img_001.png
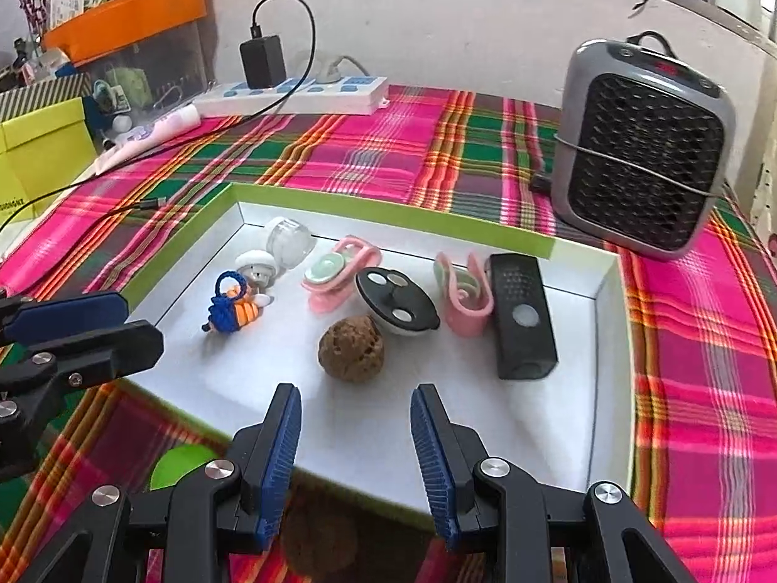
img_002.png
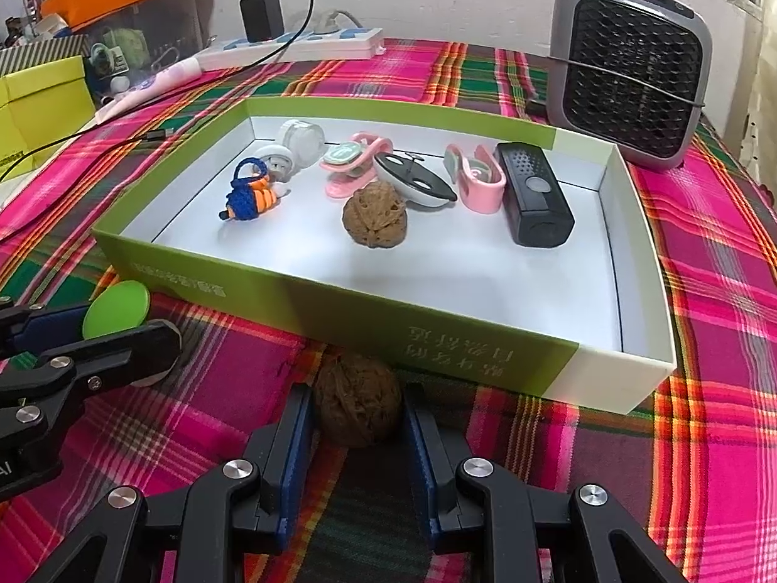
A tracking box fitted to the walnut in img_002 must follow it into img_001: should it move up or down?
down

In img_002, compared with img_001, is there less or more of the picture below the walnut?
more

